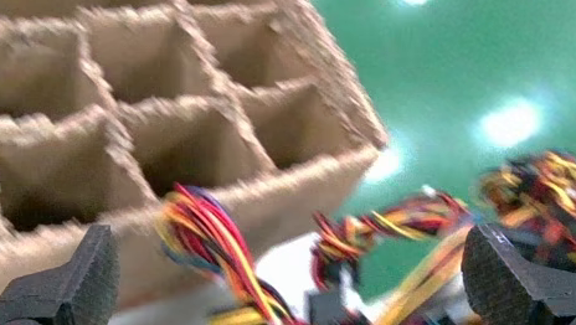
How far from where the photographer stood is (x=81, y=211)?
44.4 cm

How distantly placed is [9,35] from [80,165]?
102 mm

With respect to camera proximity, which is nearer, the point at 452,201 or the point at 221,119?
the point at 452,201

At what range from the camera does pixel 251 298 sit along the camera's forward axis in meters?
0.24

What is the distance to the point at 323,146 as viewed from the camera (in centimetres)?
48.6

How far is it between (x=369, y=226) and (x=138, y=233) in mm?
149

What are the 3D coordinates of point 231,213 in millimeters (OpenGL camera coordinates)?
(-38, -35, -361)

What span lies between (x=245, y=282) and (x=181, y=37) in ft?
0.88

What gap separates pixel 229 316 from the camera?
0.24 meters

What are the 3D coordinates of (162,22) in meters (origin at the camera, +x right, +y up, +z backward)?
(-0.102, 0.112, -0.441)

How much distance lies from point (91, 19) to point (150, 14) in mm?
49

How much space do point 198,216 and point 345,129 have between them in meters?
0.22

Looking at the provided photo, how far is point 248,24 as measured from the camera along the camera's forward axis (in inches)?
19.44

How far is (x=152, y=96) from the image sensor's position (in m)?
0.52

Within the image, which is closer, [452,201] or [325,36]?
[452,201]

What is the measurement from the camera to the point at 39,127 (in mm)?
344

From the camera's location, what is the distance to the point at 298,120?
1.617 ft

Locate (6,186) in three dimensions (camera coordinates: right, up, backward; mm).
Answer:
(-201, -17, -374)

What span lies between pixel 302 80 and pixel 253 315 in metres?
0.29

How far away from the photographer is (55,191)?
40.7 centimetres
